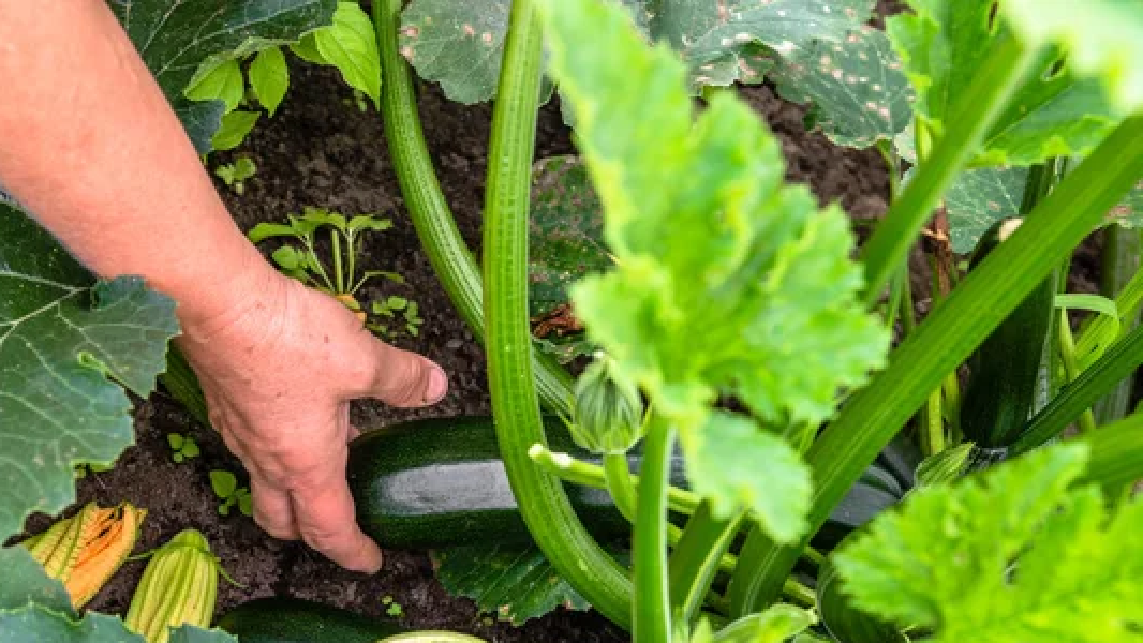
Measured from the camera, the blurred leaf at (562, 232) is 104.7 cm away.
